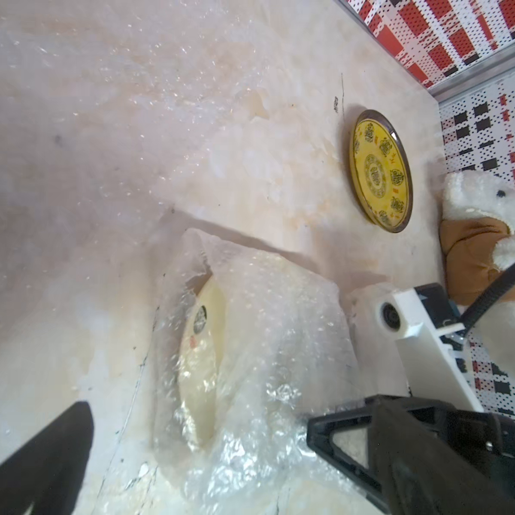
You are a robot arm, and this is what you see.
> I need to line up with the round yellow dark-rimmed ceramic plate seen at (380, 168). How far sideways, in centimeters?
Right 20.6cm.
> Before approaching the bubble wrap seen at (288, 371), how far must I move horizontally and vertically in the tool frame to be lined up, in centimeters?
Right 3.8cm, then down 6.1cm.
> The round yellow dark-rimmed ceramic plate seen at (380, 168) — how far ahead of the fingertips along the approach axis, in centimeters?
34.3cm.
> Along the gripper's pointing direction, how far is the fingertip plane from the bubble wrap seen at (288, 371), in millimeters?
74mm.
